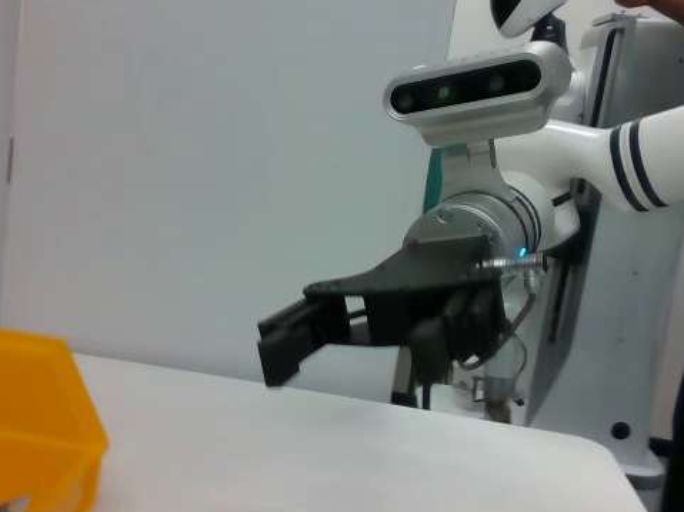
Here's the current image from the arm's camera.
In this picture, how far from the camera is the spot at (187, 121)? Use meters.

0.800 meters

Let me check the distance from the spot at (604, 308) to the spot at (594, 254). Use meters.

0.132 meters

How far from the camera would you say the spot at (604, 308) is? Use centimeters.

207.1 centimeters

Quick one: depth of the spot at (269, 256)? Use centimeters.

82.8 centimeters

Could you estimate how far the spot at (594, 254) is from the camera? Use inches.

80.4 inches

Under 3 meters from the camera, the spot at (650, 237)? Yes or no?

yes

